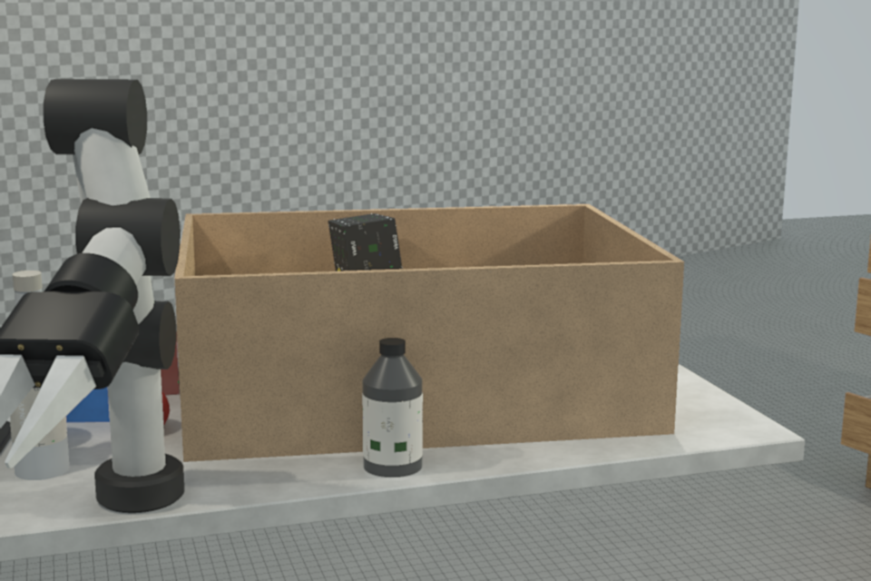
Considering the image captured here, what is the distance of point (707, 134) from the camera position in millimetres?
6029

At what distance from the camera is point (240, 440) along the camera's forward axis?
1.416m

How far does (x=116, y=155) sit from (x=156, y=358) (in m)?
0.234

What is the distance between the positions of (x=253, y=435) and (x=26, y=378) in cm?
46.5

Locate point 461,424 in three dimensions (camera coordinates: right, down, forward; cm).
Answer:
(3.1, 16.1, 145.7)

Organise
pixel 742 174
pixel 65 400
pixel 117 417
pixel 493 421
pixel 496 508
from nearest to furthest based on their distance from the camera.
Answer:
1. pixel 65 400
2. pixel 117 417
3. pixel 493 421
4. pixel 496 508
5. pixel 742 174

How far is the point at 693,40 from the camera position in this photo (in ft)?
19.153

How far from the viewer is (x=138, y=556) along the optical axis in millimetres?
2864

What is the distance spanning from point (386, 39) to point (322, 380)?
357.8cm

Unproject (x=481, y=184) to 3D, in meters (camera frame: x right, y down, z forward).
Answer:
(0.199, -0.458, 5.248)

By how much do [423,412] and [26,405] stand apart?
1.478 ft

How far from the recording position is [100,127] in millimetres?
1112

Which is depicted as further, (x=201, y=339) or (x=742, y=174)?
(x=742, y=174)

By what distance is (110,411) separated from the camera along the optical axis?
1.279 meters

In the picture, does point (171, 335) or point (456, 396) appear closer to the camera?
point (171, 335)

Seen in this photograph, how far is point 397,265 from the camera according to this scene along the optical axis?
1536 mm

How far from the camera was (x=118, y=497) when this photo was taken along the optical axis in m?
1.267

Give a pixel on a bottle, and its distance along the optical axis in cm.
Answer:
(392, 414), 135.1 cm
